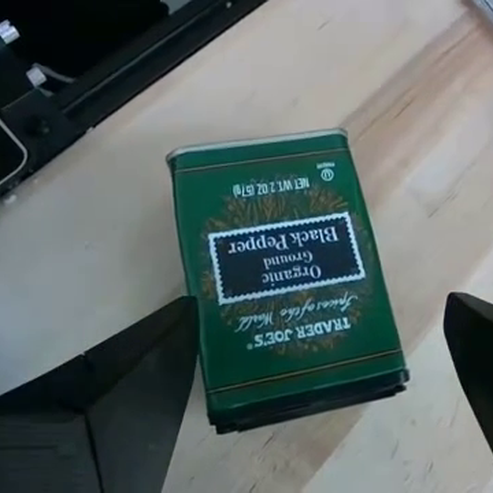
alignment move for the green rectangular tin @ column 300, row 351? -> Adjust 0.008 m left and 0.015 m down.
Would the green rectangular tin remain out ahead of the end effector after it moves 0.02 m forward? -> no
